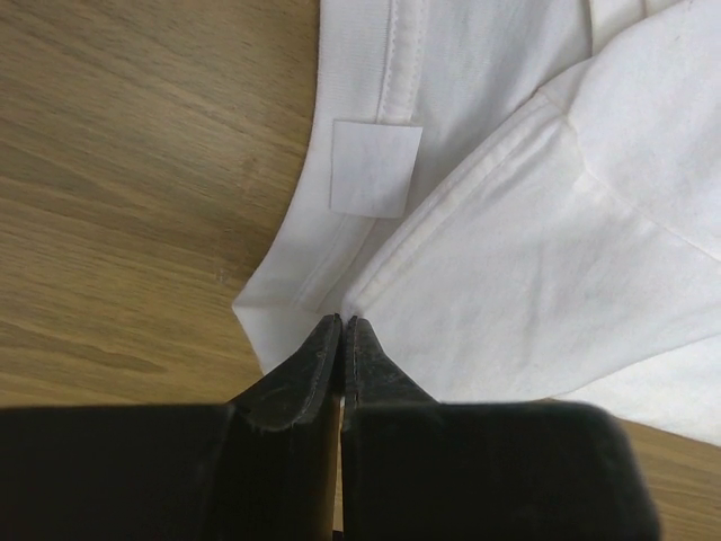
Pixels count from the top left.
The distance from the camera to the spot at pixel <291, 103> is 133 mm.
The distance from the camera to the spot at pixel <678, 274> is 160 mm.
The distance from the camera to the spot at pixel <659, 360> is 202 mm.
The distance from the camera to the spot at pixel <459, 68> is 128 mm.
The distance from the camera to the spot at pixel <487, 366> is 178 mm.
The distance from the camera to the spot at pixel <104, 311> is 171 mm.
